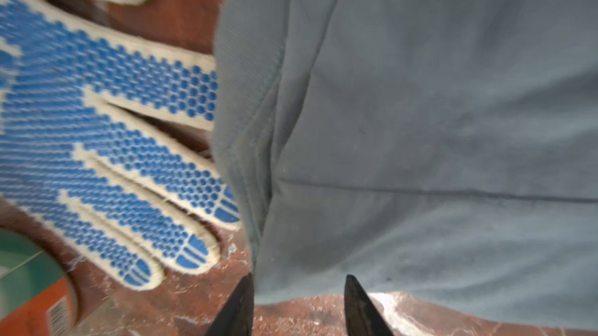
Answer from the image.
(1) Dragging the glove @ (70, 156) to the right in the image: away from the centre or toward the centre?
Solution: toward the centre
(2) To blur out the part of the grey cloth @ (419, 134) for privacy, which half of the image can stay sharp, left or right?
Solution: left
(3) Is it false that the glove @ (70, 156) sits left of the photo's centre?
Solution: no
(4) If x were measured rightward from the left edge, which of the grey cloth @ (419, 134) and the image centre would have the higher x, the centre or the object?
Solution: the object
